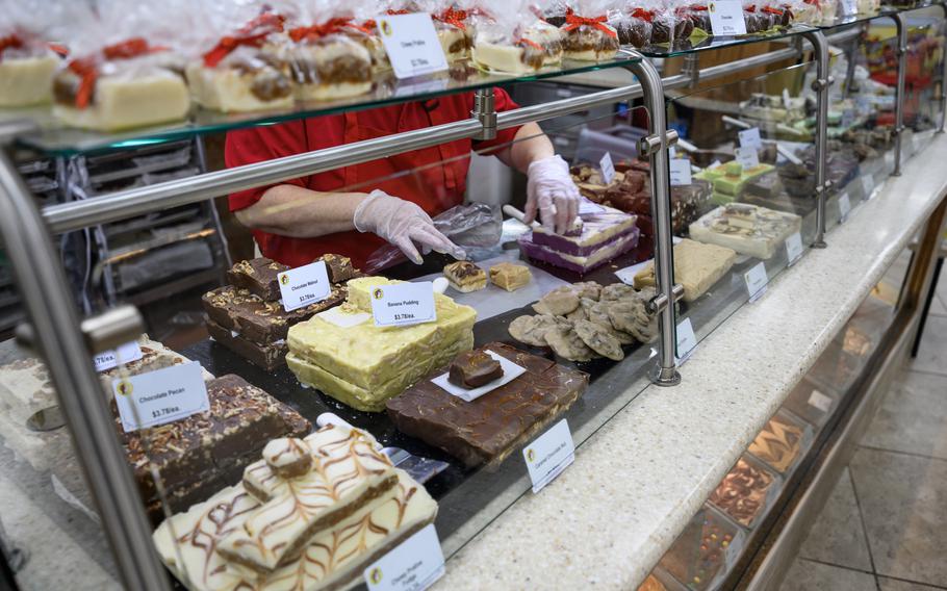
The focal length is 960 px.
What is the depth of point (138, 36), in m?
0.834
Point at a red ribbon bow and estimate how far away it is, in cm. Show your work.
Pixel: (107, 53)
Endpoints: (76, 92), (145, 40)
Apparent size = √((145 − 76)² + (92 − 40)²) = 86 px
Physical size ≈ 7.3 cm
Distance = focal length × physical size / apparent size = 960 × 7.3 / 86 = 81.5 cm
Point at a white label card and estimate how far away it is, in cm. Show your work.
Pixel: (160, 395)
Endpoints: (116, 405), (206, 386)
Apparent size = √((206 − 116)² + (405 − 386)²) = 92 px
Physical size ≈ 10.1 cm
Distance = focal length × physical size / apparent size = 960 × 10.1 / 92 = 105.4 cm
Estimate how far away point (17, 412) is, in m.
1.191
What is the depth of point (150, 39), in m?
0.839
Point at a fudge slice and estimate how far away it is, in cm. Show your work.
Pixel: (489, 411)
Endpoints: (400, 430), (587, 386)
Apparent size = √((587 − 400)² + (430 − 386)²) = 192 px
Physical size ≈ 24.0 cm
Distance = focal length × physical size / apparent size = 960 × 24.0 / 192 = 120.0 cm
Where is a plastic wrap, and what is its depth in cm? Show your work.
Pixel: (453, 228)
Endpoints: (363, 270), (498, 216)
Apparent size = √((498 − 363)² + (270 − 216)²) = 145 px
Physical size ≈ 22.8 cm
Distance = focal length × physical size / apparent size = 960 × 22.8 / 145 = 151.0 cm
